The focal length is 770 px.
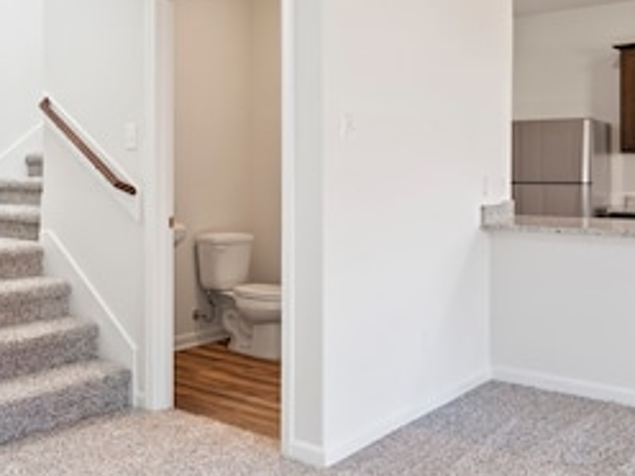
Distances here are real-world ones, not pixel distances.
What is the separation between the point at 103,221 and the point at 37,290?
0.47 meters

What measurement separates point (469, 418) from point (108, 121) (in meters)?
2.21

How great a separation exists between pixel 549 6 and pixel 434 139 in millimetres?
3335

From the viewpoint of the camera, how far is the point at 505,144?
4.55 m

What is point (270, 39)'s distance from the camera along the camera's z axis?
5224mm

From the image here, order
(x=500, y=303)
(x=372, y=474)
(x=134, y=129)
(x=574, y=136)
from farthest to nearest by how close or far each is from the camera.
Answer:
(x=574, y=136)
(x=500, y=303)
(x=134, y=129)
(x=372, y=474)

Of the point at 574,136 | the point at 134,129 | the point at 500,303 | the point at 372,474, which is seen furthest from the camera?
the point at 574,136

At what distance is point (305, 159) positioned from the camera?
3.08 m

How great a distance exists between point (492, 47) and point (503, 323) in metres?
1.51

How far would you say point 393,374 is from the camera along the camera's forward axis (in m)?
3.56

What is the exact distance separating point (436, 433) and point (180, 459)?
114 cm

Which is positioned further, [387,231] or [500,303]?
[500,303]

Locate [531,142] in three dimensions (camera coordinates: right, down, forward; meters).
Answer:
(1.70, -0.80, 6.52)

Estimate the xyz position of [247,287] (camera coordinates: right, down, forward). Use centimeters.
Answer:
(-45, 30, 477)

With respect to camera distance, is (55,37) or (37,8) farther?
(37,8)

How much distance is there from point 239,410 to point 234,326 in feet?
3.88

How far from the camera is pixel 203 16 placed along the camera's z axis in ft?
16.0

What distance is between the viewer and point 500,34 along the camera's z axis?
4.41 meters

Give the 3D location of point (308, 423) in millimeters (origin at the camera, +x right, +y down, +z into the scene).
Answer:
(-54, 719, 3142)

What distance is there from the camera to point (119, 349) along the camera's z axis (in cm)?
374

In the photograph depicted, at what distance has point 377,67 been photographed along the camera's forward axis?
10.8 ft

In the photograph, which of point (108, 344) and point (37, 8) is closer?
point (108, 344)

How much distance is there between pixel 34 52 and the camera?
16.9ft
